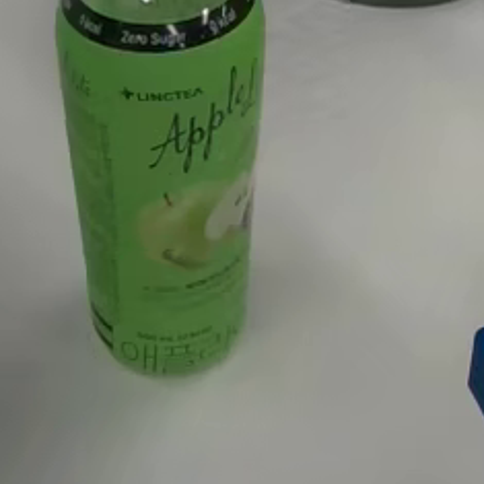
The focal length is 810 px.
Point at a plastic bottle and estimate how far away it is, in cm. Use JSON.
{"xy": [159, 48], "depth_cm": 21.6}
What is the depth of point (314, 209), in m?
0.39
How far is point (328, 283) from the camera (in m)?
0.36
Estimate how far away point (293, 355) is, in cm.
33.0
